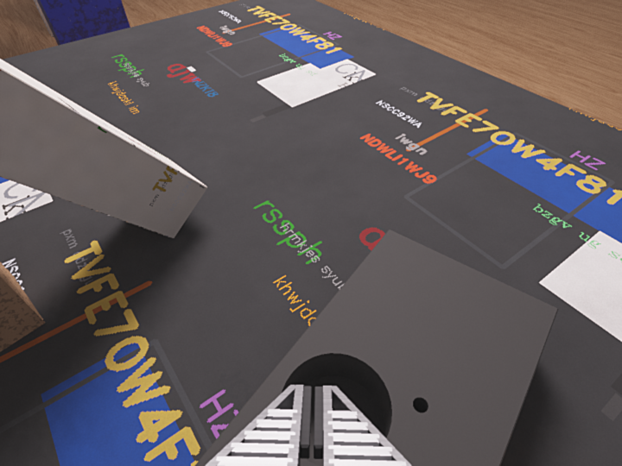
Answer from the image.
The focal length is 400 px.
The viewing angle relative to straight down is 43°.
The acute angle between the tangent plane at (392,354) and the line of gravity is 90°.
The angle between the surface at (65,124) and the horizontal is 90°.
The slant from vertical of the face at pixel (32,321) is 0°.
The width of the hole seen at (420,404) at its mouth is 0.006 m.
